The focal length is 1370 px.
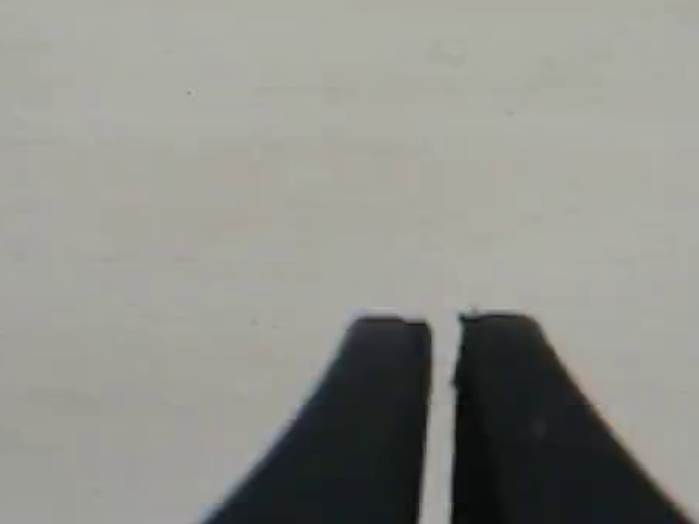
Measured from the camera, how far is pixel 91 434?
13.41 inches

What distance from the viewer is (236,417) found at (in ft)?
1.140

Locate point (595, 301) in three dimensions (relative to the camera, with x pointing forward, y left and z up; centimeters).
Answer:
(38.8, -7.0, -1.1)

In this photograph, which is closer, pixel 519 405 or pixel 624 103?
pixel 519 405

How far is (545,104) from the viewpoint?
1.520 ft

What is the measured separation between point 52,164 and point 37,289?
0.057 metres

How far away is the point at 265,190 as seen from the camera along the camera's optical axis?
0.417 metres

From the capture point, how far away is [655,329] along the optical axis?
38.0 cm

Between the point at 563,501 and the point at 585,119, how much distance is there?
1.255 feet

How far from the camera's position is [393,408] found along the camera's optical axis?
0.098 m

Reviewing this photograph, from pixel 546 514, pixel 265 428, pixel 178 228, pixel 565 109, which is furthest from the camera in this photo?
pixel 565 109

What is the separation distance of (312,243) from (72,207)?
71mm

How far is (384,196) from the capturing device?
1.372ft

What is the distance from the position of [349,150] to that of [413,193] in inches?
1.15

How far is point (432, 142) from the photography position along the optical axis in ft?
1.450

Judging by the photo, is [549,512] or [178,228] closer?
[549,512]

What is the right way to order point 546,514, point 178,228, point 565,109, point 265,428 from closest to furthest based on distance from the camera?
point 546,514 → point 265,428 → point 178,228 → point 565,109

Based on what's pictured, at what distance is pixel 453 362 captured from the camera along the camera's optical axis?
0.109 meters

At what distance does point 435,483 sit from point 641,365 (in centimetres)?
26.6

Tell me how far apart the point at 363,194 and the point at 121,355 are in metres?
0.096

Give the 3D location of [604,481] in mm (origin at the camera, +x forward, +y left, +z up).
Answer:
(88, -16, -14)

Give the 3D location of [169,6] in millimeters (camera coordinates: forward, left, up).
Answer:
(496, 66, 93)
